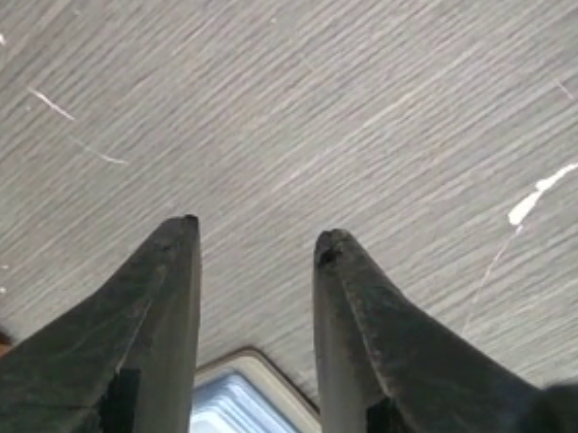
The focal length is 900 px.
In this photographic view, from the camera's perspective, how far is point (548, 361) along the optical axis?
0.312 m

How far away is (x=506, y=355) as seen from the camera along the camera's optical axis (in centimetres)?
31.2

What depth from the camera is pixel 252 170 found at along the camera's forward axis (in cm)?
27.7

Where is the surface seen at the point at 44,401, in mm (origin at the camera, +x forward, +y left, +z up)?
(75, 20, -15)

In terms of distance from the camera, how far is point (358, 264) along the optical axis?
118 mm

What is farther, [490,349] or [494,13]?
[490,349]

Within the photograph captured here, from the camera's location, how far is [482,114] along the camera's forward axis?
0.254 meters

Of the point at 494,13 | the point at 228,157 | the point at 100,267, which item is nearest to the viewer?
the point at 494,13

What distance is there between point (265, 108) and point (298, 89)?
1.2 cm

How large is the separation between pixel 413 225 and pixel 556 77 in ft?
0.215

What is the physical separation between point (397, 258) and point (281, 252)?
0.124ft

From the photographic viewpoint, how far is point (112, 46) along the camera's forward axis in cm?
25.5

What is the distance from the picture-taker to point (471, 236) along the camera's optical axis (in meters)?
0.283

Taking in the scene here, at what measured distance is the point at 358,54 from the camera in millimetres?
247

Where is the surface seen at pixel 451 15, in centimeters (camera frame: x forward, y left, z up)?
(23.6, -4.3, 5.4)

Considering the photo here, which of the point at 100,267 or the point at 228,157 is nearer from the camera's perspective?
the point at 228,157

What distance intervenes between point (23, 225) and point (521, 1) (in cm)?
17.7

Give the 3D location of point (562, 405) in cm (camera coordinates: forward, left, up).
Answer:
(3.6, -1.1, -0.7)

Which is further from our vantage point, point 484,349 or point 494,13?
point 484,349

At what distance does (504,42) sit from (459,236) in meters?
0.069

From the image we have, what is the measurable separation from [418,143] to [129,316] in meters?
0.176

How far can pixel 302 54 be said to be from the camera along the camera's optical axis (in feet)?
0.818

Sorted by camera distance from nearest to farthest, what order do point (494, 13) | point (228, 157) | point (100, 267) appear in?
point (494, 13) → point (228, 157) → point (100, 267)
